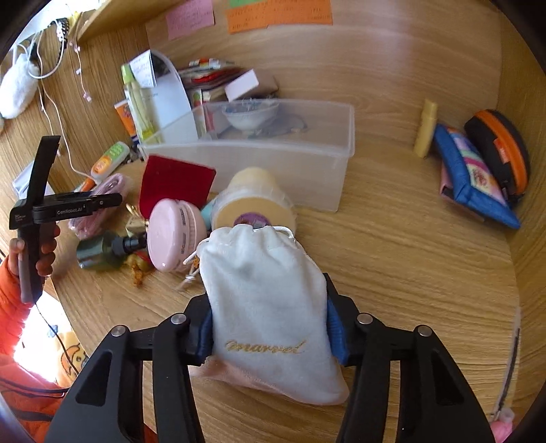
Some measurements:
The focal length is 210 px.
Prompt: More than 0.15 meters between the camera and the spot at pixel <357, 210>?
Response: Yes.

